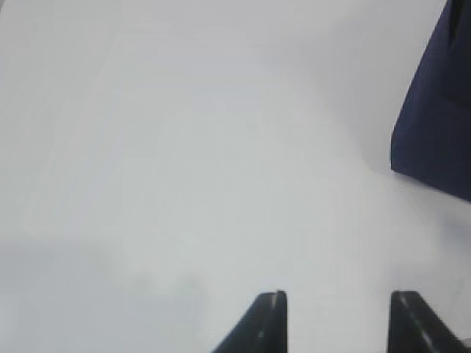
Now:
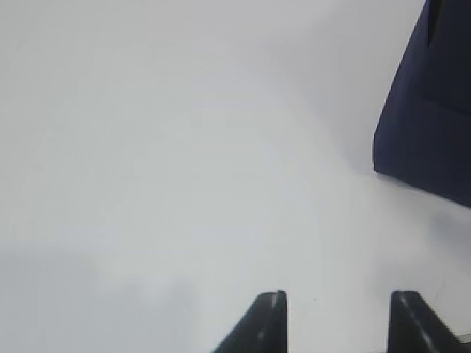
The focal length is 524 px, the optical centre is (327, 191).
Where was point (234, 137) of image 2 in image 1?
[251, 133]
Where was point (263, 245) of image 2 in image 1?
[277, 242]
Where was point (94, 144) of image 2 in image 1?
[114, 137]
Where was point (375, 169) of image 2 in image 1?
[392, 168]
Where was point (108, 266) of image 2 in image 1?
[124, 257]
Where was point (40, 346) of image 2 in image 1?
[55, 334]
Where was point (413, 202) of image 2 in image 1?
[429, 202]
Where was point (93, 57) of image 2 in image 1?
[115, 51]
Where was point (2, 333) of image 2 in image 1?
[19, 320]
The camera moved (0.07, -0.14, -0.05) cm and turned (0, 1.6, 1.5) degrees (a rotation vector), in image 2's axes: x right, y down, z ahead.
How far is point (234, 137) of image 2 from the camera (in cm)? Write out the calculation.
In image 1: (251, 133)
Lens distortion: small
Corrected for the turn = (251, 133) rotated by (0, -1.6, -1.5) degrees = (234, 135)
Disparity in y = 135 − 137 = -2 px, too small to triangulate
Depth by eye ≈ 43.7 cm
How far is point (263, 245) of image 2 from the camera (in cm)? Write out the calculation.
In image 1: (277, 242)
Lens distortion: small
Corrected for the turn = (277, 242) rotated by (0, -1.6, -1.5) degrees = (264, 244)
Disparity in x = 264 − 263 = 1 px, too small to triangulate
Depth by eye ≈ 37.1 cm
